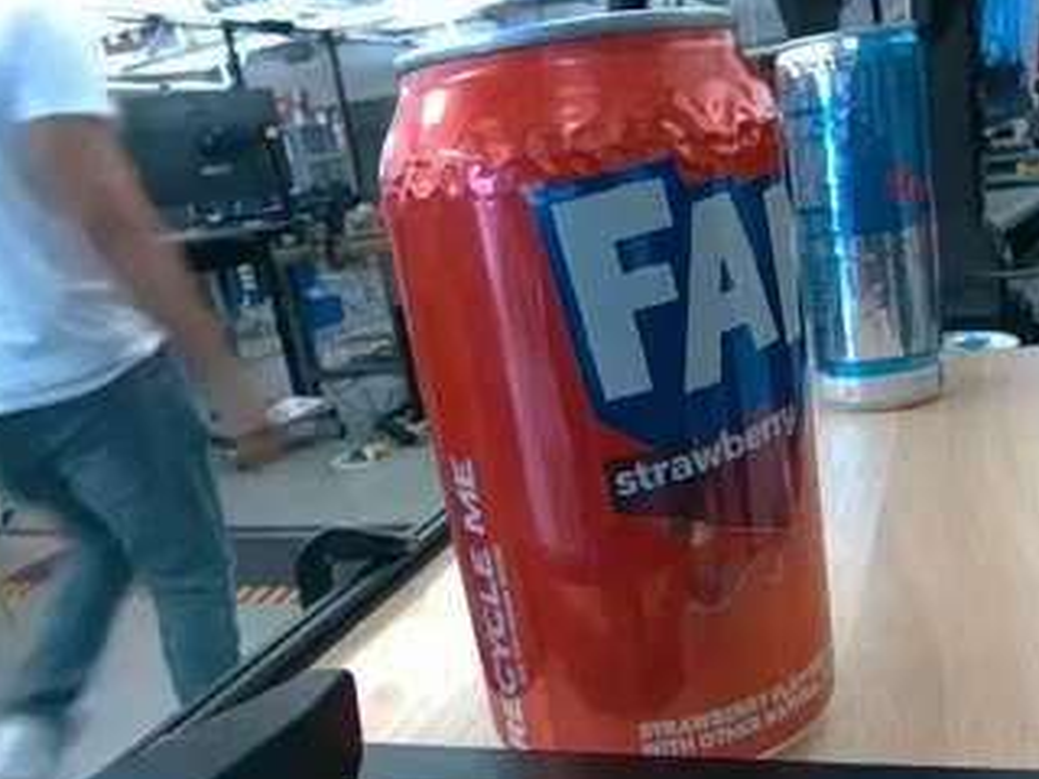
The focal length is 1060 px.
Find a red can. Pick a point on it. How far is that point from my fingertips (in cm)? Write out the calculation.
Where the fingertips would meet: at (760, 719), depth ≈ 11.0 cm
Red can: at (602, 397), depth ≈ 15.5 cm
Forward = object depth - fingertip depth = 15.5 - 11.0 = 4.5 cm
Right of the fingertips ≈ -1.9 cm
Down from the fingertips ≈ -3.9 cm
Total distance = √(forward² + right² + down²) = √(4.5² + (-1.9)² + (-3.9)²) = 6.3 cm
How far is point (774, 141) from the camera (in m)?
0.162
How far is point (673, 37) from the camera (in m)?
0.149
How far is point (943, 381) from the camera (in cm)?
42.5
